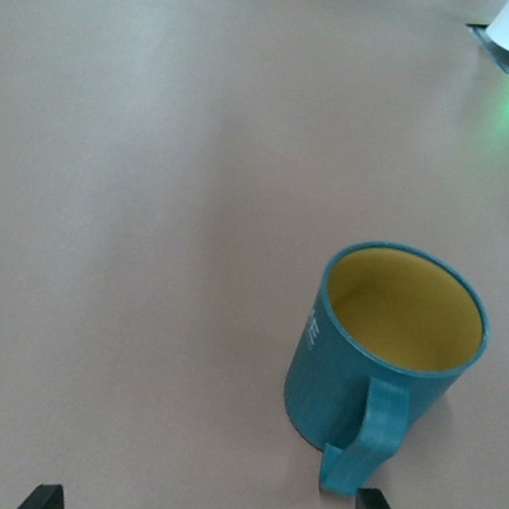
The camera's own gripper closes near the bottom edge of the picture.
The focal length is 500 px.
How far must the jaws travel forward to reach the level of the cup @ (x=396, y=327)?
4.5 inches
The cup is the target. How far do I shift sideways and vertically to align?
right by 3.8 inches; up by 1.7 inches
